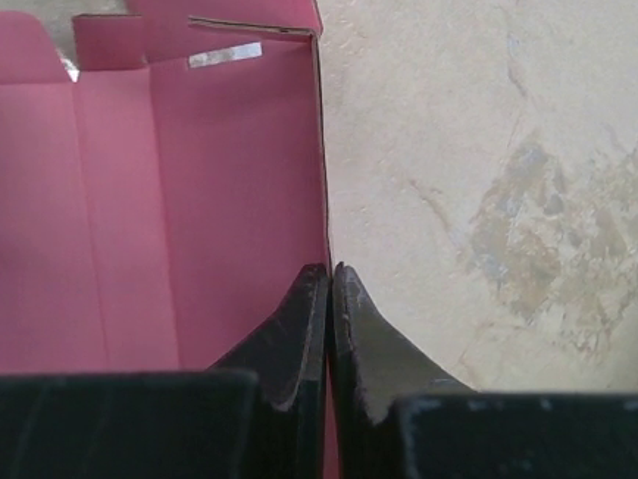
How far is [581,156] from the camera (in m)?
0.313

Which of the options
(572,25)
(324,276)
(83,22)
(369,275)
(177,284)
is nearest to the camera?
(324,276)

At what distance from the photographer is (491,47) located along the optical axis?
0.272 m

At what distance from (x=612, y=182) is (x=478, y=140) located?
0.355ft

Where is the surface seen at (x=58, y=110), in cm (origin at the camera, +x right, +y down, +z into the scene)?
(-8.5, -4.2, 18.7)

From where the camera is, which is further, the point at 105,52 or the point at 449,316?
the point at 449,316

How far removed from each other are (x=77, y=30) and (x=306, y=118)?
8.5cm

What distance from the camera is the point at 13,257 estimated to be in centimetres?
18.7

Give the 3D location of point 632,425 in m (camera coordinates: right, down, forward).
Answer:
(0.018, 0.010, 0.032)

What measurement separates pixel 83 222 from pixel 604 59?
0.927ft

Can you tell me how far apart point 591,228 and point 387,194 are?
14.4 centimetres

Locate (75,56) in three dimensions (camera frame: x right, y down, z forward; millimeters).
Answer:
(-79, -60, 187)

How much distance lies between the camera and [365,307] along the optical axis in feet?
0.370

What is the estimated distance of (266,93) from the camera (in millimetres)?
166

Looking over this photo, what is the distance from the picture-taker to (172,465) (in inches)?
1.24

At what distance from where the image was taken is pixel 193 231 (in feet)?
0.650

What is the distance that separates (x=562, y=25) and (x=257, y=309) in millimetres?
228

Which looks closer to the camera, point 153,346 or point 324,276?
point 324,276

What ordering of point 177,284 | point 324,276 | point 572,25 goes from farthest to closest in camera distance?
point 572,25
point 177,284
point 324,276

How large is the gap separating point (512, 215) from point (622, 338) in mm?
130

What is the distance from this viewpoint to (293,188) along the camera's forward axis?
0.164 m

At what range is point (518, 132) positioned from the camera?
0.288m

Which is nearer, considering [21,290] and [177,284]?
[21,290]
